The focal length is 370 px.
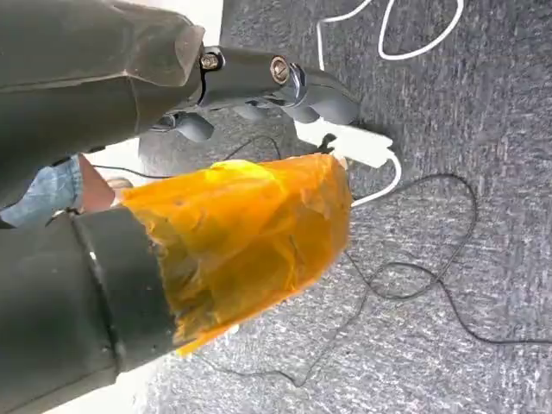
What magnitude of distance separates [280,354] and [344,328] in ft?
0.661

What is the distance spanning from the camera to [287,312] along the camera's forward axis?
83.1 centimetres

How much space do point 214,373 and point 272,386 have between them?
0.251m

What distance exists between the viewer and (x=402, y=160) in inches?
25.36

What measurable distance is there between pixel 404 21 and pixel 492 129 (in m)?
0.254

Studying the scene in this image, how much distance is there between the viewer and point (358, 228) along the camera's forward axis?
0.707 meters

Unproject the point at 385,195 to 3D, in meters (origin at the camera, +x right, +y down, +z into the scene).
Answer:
(0.193, -0.021, 0.666)

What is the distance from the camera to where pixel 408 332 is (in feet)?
2.036

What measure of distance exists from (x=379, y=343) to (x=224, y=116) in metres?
0.737

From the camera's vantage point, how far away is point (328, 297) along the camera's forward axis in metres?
0.749

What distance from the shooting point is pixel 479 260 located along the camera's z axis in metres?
0.545

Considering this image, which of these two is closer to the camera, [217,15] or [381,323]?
[381,323]

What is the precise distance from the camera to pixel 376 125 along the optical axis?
2.246ft

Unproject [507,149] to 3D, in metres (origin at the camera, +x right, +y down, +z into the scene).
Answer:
(0.321, -0.080, 0.525)

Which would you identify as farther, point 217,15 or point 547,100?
point 217,15

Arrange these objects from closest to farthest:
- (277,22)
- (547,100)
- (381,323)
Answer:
(547,100) → (381,323) → (277,22)

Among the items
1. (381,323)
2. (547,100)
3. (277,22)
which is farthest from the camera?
(277,22)

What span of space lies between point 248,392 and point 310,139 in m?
0.630

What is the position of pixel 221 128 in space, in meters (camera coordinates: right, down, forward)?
(-0.163, -0.231, 1.090)

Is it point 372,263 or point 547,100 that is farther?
point 372,263

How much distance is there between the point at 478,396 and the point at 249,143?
2.362 feet

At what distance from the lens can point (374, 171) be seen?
2.241 ft

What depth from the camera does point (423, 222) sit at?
2.002 ft
